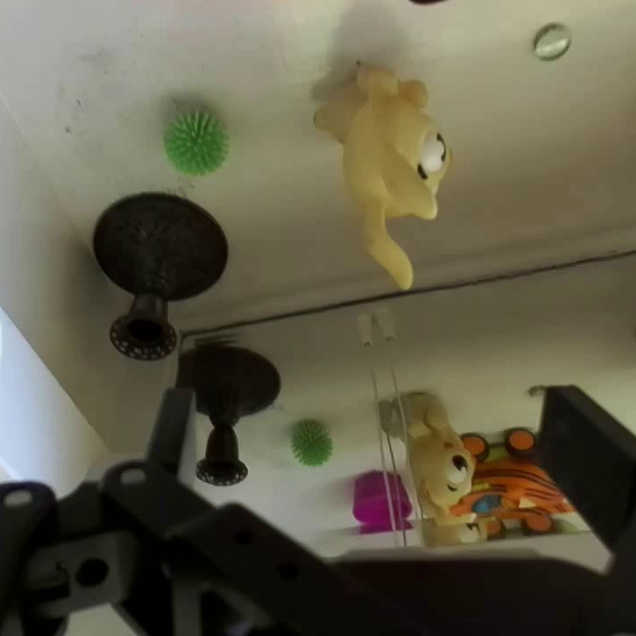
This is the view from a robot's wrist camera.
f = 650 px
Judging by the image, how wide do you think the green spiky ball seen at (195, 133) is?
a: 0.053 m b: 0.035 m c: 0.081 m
b
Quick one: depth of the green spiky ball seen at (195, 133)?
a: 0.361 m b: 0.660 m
a
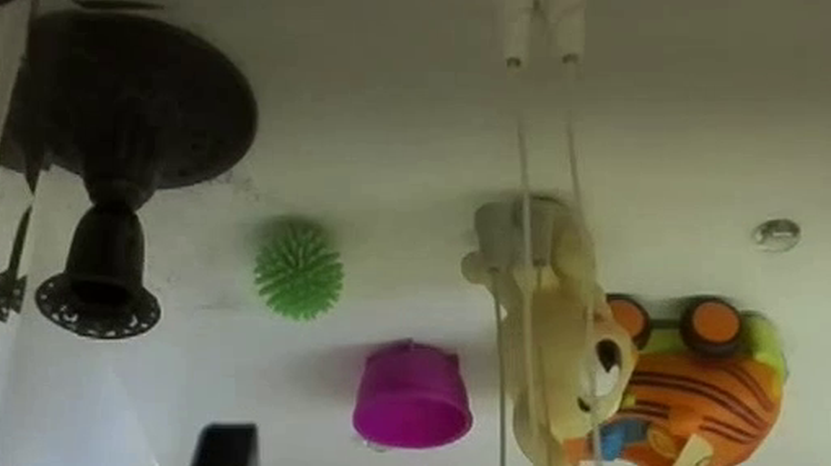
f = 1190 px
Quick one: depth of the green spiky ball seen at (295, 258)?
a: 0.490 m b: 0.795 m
a
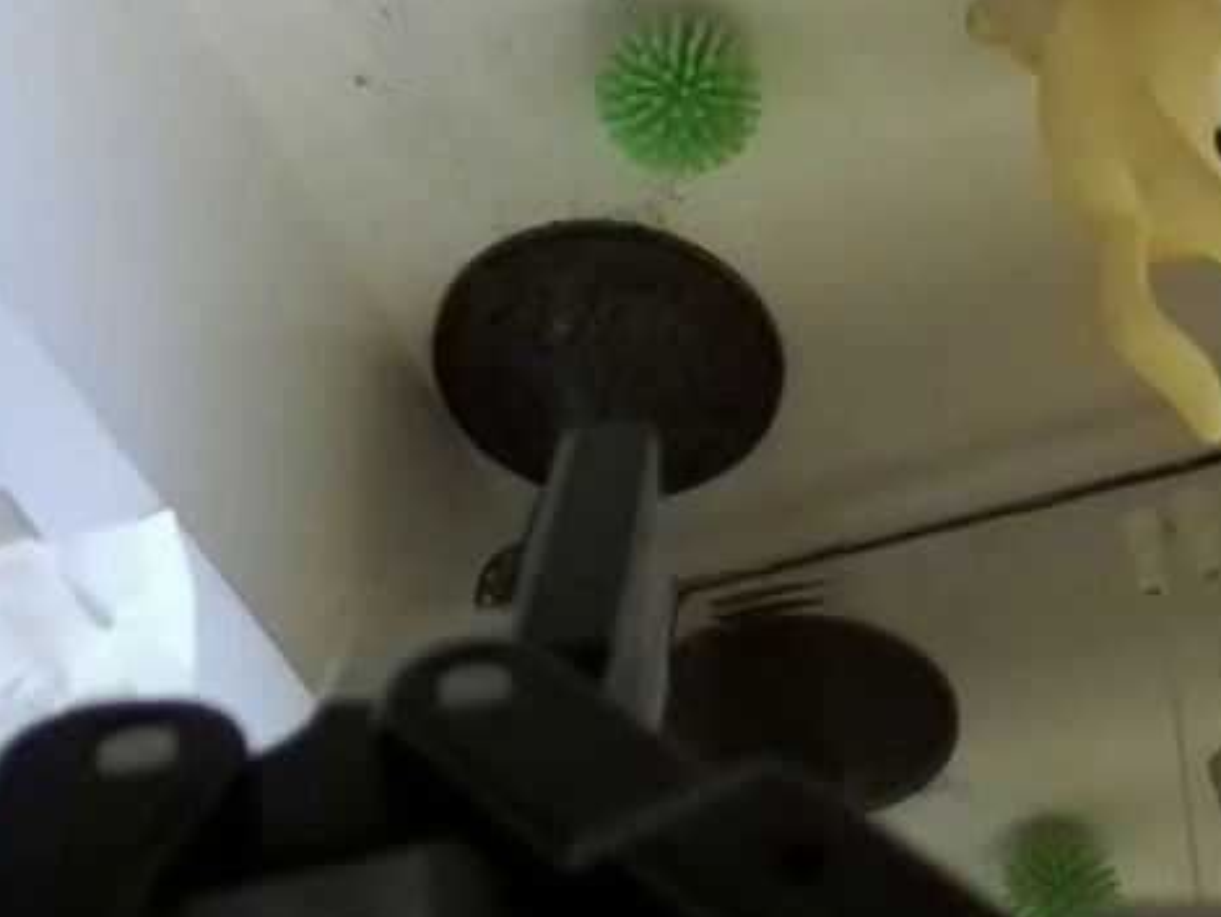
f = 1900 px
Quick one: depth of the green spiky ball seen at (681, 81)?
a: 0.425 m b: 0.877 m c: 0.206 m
a
